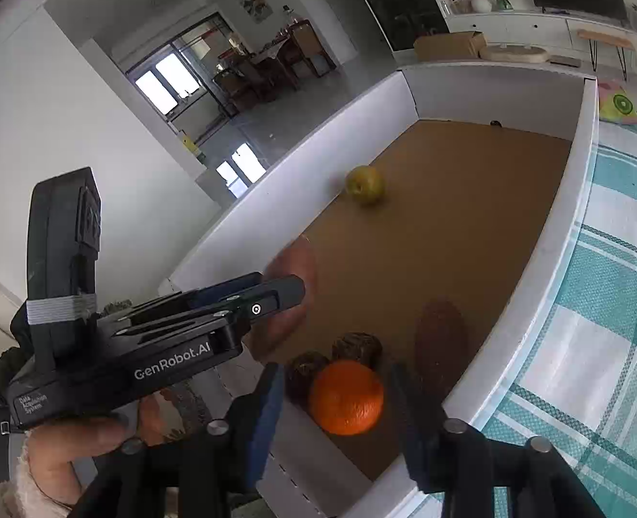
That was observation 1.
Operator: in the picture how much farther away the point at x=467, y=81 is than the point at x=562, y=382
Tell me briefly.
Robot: Something like 0.180 metres.
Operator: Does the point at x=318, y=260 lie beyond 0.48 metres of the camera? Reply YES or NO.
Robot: NO.
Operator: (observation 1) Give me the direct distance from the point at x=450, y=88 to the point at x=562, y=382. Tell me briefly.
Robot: About 0.399 metres, straight-line.
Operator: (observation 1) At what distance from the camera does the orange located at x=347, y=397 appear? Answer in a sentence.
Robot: Its depth is about 0.137 metres.
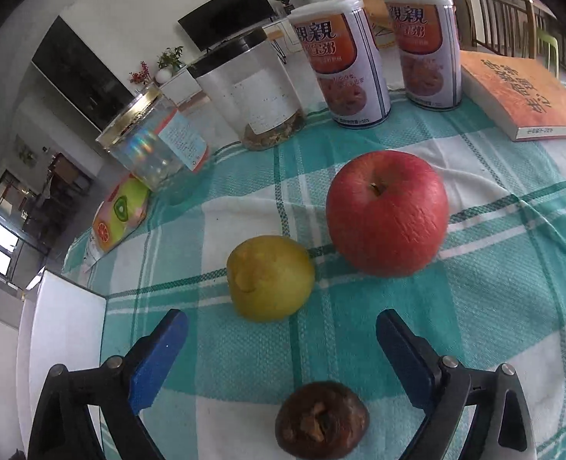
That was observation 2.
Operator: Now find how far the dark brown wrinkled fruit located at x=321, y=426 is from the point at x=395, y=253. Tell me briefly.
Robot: Around 0.085 metres.
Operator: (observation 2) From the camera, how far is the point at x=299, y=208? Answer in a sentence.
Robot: It's 0.179 metres away.
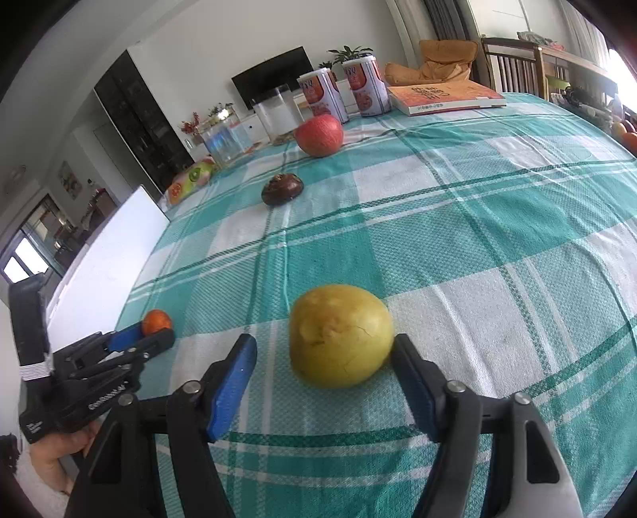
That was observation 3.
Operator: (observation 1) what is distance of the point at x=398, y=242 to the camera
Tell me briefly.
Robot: Approximately 0.296 metres.
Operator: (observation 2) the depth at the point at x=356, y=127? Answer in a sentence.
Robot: It's 0.199 metres away.
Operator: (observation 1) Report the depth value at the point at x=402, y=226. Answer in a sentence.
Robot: The point at x=402, y=226 sits about 0.306 metres away.
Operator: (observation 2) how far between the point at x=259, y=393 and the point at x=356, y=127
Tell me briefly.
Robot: Somewhere around 0.227 metres.
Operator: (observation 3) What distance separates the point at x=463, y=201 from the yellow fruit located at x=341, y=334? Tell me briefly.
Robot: Looks like 0.156 metres.
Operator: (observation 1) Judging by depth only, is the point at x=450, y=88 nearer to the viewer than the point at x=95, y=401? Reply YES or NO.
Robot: NO.
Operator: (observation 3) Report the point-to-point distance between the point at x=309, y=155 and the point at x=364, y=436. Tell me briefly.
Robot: Roughly 0.331 metres in a straight line.
